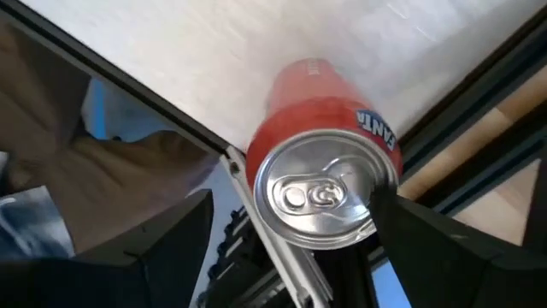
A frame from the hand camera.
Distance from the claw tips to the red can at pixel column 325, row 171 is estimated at 1.7 cm.
